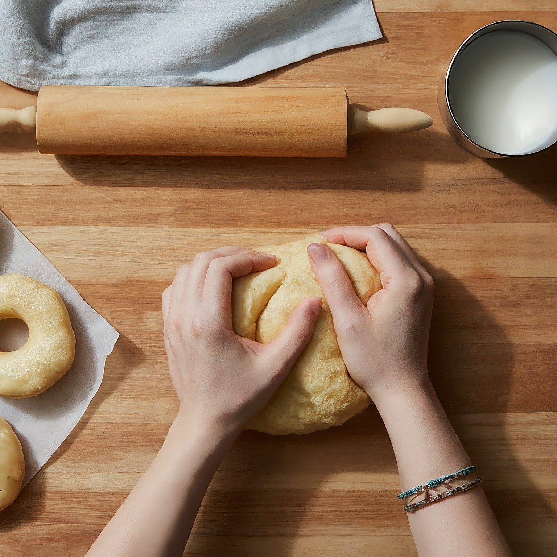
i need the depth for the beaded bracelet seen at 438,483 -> About 66.1 cm from the camera.
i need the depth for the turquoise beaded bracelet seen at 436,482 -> About 66.2 cm from the camera.
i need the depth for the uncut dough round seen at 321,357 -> About 68.1 cm from the camera.
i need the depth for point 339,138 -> About 73.0 cm from the camera.
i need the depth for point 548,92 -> About 73.1 cm from the camera.
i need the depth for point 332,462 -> About 74.9 cm from the camera.
